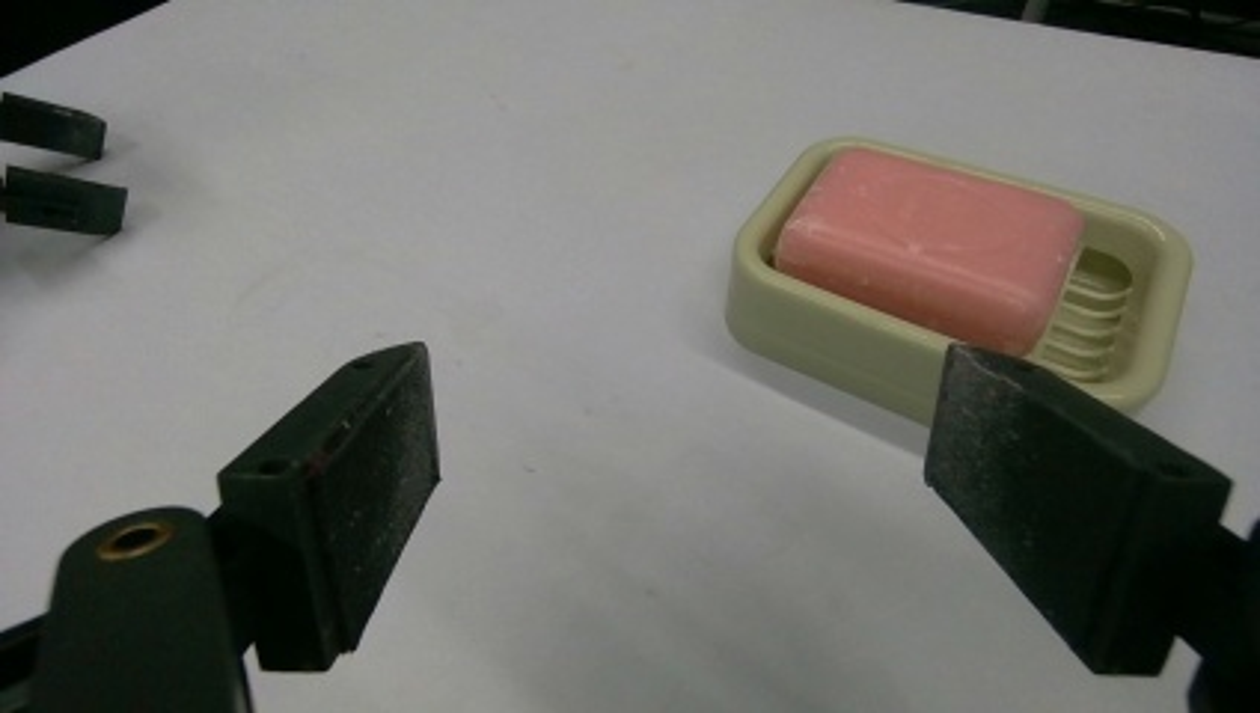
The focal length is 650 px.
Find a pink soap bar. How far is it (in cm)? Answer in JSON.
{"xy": [943, 245], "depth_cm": 18.3}
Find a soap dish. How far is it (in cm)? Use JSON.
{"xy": [869, 352], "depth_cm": 19.1}
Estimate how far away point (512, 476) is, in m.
0.203
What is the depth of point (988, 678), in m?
0.155
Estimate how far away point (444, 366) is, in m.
0.233
